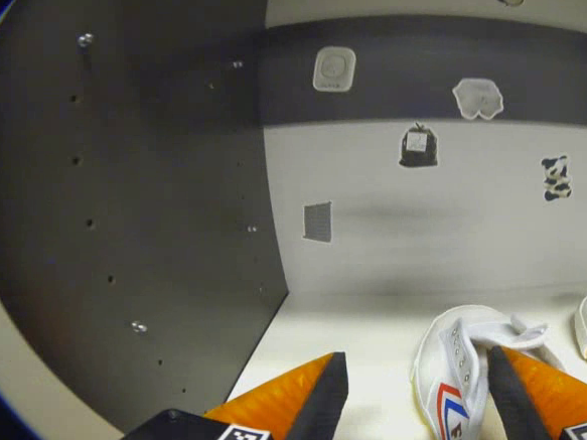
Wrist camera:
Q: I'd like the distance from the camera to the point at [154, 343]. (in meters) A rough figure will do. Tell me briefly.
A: In this image, the depth of the point at [154, 343] is roughly 0.16 meters.
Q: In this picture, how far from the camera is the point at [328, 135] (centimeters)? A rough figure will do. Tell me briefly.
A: The estimated depth of the point at [328, 135] from the camera is 27 centimeters.
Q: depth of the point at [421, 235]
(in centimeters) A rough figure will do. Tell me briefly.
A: Along the camera's viewing axis, the point at [421, 235] is 29 centimeters out.
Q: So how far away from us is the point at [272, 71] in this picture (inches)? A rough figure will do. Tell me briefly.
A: From the lens, the point at [272, 71] is about 10 inches away.
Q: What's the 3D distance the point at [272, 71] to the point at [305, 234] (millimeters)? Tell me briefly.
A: The straight-line distance between the point at [272, 71] and the point at [305, 234] is 179 millimeters.
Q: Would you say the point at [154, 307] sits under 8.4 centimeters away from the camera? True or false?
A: False
